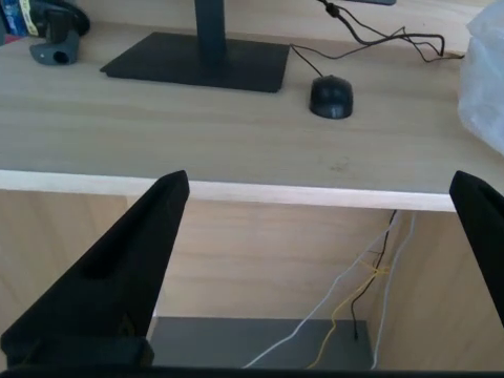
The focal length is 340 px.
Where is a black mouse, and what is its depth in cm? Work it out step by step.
Position in the image: (331, 103)
Opposite edges: (311, 97), (353, 97)
Size in pixels = 353 - 311 = 42 px
Actual size ≈ 4.7 cm
Distance = focal length · actual size / size in pixels = 340 · 4.7 / 42 = 38.0 cm
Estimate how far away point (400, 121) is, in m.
0.379
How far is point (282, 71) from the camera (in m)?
0.445
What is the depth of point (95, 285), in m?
0.077
